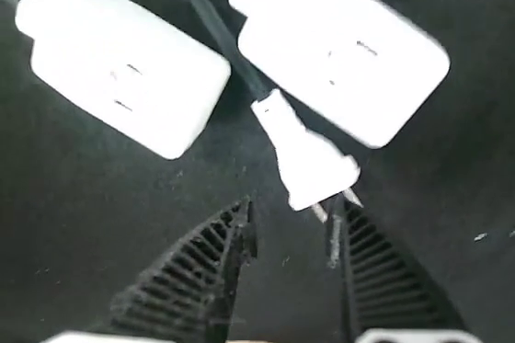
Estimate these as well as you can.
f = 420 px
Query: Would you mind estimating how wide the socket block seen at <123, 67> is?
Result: About 33 millimeters
